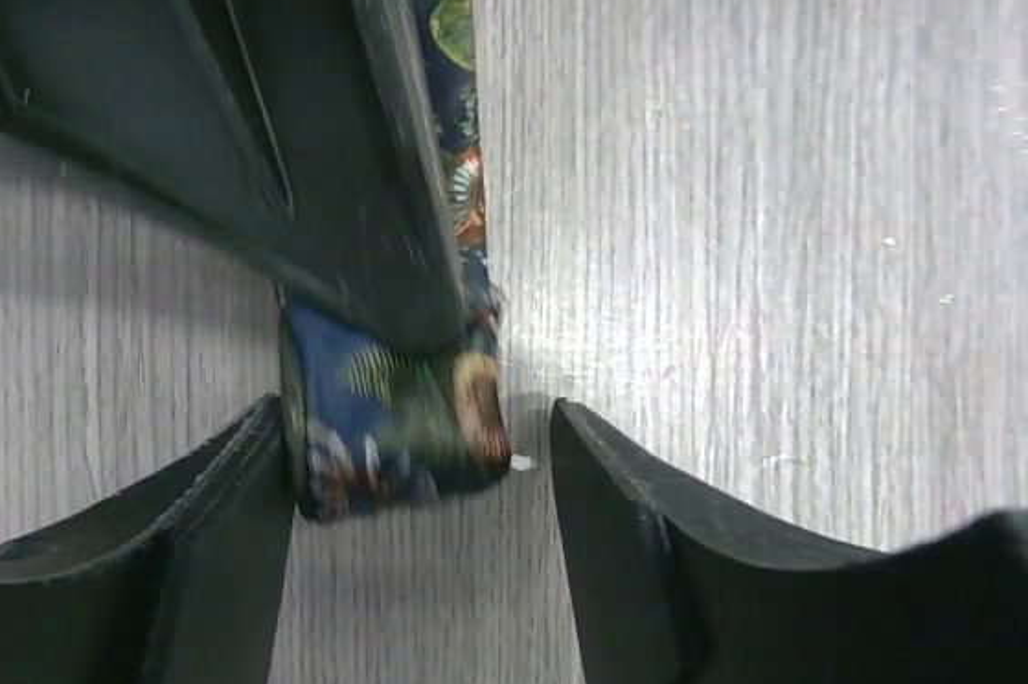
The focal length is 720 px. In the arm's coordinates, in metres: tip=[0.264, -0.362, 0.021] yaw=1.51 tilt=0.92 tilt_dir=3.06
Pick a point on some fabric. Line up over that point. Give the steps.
Fabric: pixel (388, 425)
Spot straight below the gripper: (425, 416)
Error right in the picture ≈ -0.006 m
Error up in the picture ≈ 0.001 m
Picture right, in the arm's axes = (cos(yaw), sin(yaw)) = (cos(1.51), sin(1.51)) = (0.061, 0.998)
Picture up, in the arm's axes = (-sin(yaw), cos(yaw)) = (-0.998, 0.061)
Move = error right × picture right + error up × picture up = -0.006 × (0.061, 0.998) + 0.001 × (-0.998, 0.061) = (-0.001, -0.006) m
Target = tip + move = (0.264, -0.362) + (-0.001, -0.006) = (0.263, -0.368) m
Distance to move = √((-0.001)² + (-0.006)²) = 0.006 m
Lined up before moving (within 0.02 m)? 0.006 < 0.02, so yes
